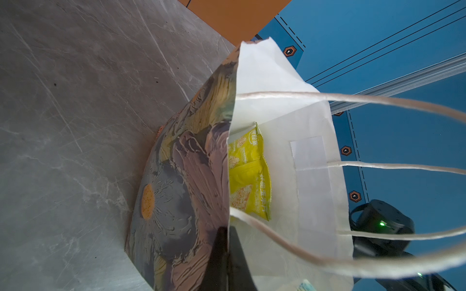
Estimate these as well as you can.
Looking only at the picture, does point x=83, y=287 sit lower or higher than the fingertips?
Point x=83, y=287 is lower in the picture.

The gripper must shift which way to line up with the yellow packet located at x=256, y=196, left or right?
Right for the yellow packet located at x=256, y=196.

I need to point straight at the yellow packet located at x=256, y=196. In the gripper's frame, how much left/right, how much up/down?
The gripper should go 4.4cm right and 8.6cm down.

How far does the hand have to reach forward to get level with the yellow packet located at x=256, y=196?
The yellow packet located at x=256, y=196: 12.0cm.

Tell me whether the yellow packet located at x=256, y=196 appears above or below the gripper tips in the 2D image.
In the 2D image, the yellow packet located at x=256, y=196 is above the gripper tips.

